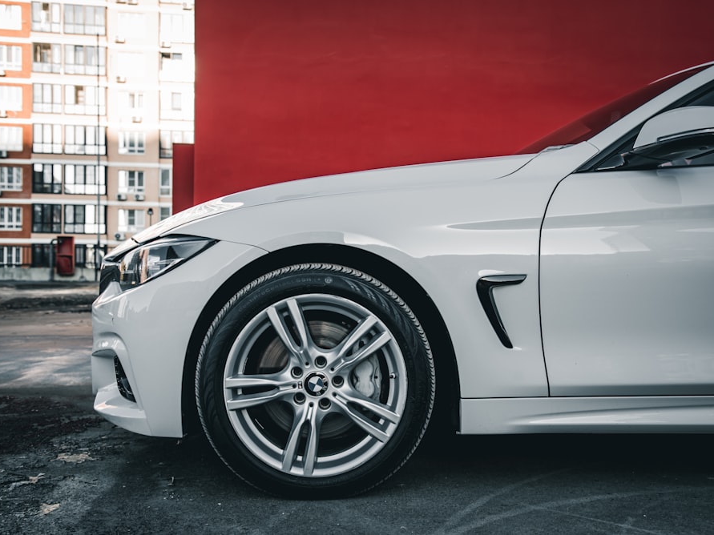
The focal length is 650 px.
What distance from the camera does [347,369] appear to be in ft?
6.54

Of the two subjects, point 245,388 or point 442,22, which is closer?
point 245,388

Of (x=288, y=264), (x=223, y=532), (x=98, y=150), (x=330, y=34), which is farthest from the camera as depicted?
(x=98, y=150)

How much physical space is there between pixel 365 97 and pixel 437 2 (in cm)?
120

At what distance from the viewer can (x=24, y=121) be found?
46.3 metres

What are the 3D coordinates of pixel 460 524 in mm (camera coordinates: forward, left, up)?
(1843, -292, -726)

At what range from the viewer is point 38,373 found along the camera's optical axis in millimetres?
4487

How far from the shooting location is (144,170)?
153 ft

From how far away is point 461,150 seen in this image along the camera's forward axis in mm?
6317

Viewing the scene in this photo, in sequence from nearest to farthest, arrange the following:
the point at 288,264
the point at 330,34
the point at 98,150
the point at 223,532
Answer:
the point at 223,532 → the point at 288,264 → the point at 330,34 → the point at 98,150

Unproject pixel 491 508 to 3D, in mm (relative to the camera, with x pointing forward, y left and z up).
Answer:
(1959, -405, -726)

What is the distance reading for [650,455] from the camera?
2.52m

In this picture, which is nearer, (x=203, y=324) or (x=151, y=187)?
(x=203, y=324)

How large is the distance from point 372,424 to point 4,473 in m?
1.33

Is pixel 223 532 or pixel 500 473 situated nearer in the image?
pixel 223 532

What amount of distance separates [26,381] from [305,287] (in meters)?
2.98

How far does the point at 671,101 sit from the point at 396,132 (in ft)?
14.3

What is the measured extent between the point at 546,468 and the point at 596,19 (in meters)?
5.33

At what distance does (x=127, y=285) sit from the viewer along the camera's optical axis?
2173 millimetres

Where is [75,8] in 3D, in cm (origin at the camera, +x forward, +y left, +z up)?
(4633, 1984, 1829)

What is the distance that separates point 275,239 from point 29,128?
50620mm

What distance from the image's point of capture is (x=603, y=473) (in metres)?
2.29

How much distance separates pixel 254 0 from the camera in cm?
638
